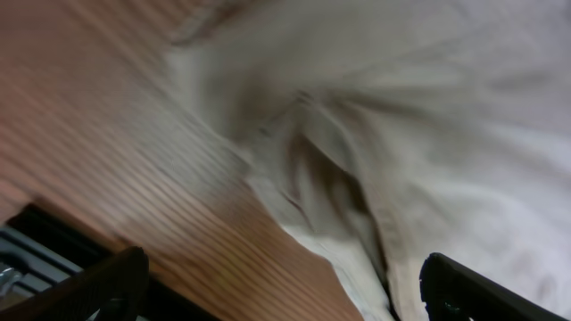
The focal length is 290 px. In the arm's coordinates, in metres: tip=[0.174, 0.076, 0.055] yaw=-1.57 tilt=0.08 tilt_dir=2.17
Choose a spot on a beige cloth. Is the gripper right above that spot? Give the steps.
Beige cloth: pixel (397, 97)
Going straight down, the gripper lands at: (293, 166)
Gap right in the image ≈ 0.047 m
Gap up in the image ≈ 0.037 m
Image right, in the arm's axes = (cos(yaw), sin(yaw)) = (cos(-1.57), sin(-1.57)) = (0.001, -1.000)
Image up, in the arm's axes = (-sin(yaw), cos(yaw)) = (1.000, 0.001)
Move = gap right × image right + gap up × image up = 0.047 × (0.001, -1.000) + 0.037 × (1.000, 0.001) = (0.037, -0.047) m
New position = tip + move = (0.174, 0.076) + (0.037, -0.047) = (0.211, 0.029) m
Distance to move = √(0.037² + (-0.047)²) = 0.060 m
Lined up (within 0.02 m)? 0.060 ≥ 0.02, so no
